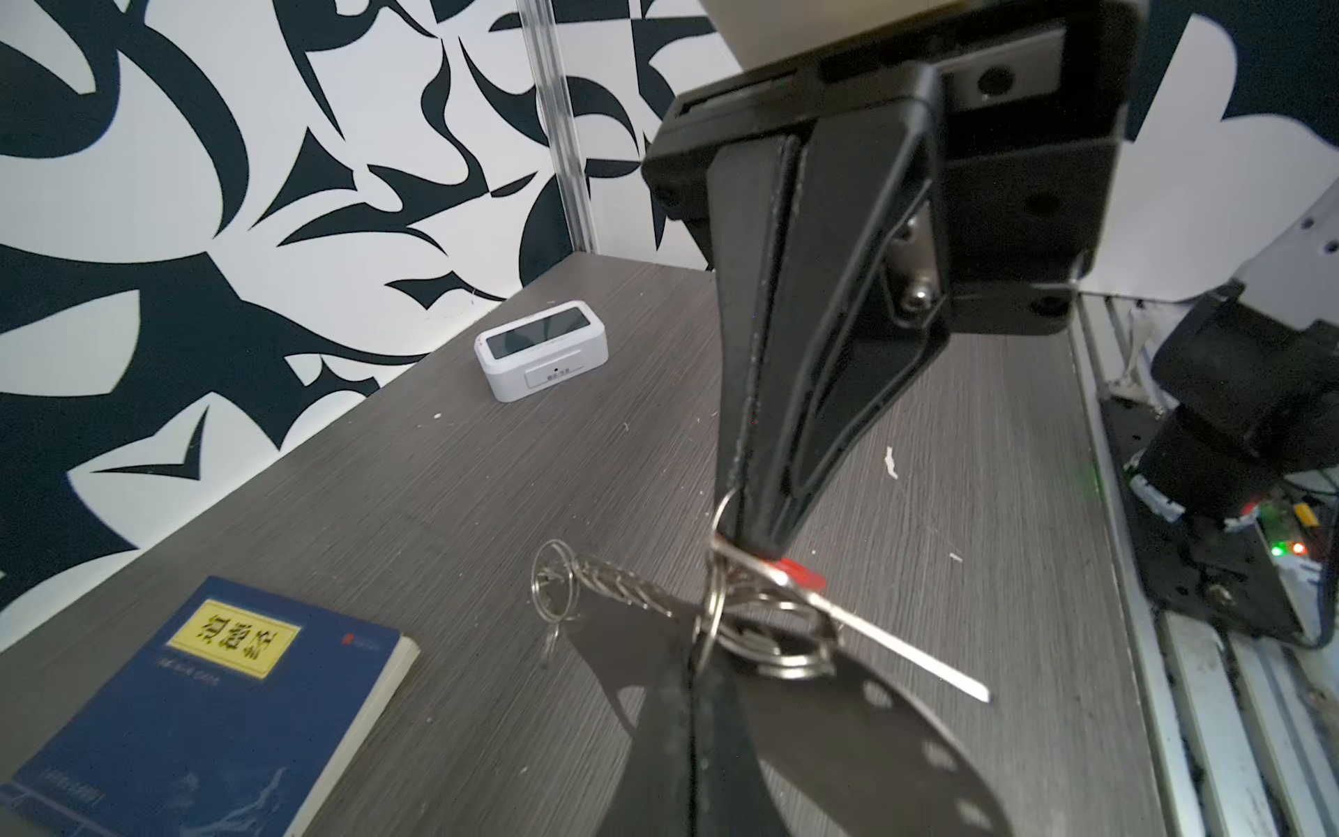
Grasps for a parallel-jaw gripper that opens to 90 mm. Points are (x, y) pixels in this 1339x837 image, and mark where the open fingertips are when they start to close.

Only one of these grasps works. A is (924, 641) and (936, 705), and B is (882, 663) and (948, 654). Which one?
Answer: A

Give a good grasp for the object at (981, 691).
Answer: [[913, 694], [916, 626]]

